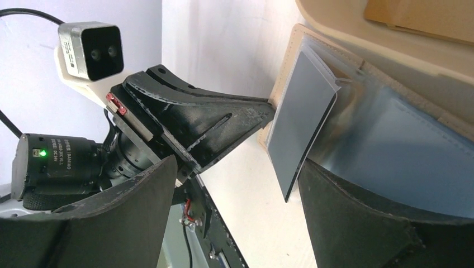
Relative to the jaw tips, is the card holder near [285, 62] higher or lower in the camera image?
In the camera image, the card holder near [285, 62] appears higher than the jaw tips.

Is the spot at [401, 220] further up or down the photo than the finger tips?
The spot at [401, 220] is further down in the photo.

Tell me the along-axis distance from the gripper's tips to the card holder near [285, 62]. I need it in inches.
Approximately 2.8in.

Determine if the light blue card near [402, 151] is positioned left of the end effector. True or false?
false

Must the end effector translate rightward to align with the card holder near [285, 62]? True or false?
true

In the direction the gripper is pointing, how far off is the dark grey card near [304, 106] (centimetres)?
Around 2.0cm to go.

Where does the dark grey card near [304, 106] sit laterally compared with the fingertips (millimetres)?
My estimate is 40mm to the right.

